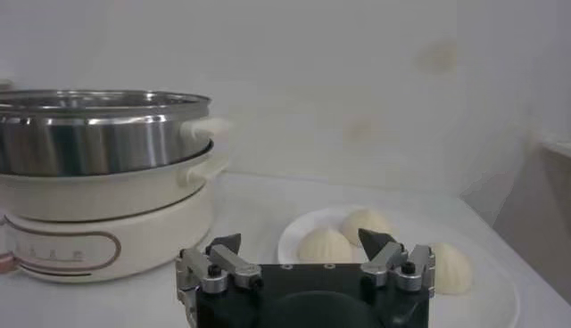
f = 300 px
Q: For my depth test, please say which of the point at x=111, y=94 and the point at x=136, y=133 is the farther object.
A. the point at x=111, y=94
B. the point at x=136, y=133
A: A
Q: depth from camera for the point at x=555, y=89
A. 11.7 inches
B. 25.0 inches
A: B
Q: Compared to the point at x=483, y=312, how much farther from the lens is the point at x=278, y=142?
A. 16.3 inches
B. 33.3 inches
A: A
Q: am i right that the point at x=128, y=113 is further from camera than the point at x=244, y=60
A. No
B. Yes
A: A
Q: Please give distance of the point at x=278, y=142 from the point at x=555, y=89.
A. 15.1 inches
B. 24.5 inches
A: B
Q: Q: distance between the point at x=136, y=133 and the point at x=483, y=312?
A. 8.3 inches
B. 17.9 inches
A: B
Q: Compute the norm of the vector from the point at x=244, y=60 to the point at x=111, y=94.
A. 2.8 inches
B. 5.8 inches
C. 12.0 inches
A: C
